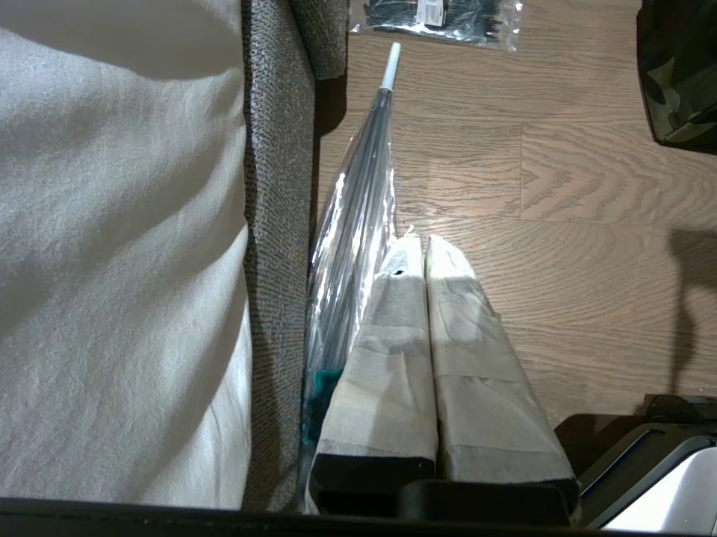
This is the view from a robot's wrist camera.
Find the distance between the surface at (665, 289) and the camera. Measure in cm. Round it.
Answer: Around 60 centimeters
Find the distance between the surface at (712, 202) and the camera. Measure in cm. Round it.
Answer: Around 61 centimeters
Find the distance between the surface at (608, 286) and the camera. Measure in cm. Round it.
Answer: Around 61 centimeters
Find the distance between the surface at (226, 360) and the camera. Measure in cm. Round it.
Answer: Around 27 centimeters
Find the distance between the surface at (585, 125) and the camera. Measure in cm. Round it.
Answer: Around 63 centimeters
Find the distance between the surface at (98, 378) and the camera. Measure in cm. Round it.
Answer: Around 17 centimeters
